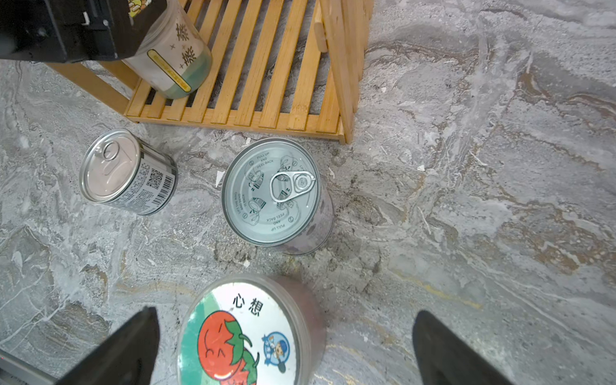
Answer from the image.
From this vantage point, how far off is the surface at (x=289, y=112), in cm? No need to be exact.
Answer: The depth is 30 cm.
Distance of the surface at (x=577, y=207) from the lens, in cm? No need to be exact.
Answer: 23 cm or so.
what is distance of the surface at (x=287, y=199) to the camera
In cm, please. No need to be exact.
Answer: Looks like 19 cm.
